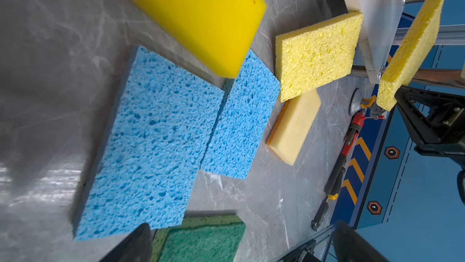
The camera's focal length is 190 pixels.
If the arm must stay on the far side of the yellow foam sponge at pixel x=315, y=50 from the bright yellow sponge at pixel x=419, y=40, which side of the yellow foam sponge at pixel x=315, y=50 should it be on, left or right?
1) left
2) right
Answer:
1
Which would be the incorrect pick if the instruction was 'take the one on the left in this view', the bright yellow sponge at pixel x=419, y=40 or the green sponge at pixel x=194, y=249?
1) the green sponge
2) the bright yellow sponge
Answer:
2
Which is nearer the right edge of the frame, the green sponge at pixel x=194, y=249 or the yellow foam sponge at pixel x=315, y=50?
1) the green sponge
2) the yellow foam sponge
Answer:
2
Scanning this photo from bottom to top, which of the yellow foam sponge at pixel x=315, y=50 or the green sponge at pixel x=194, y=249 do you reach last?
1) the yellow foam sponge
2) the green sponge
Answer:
1
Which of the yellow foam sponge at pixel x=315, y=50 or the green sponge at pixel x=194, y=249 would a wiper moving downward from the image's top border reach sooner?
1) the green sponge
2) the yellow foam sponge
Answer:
2
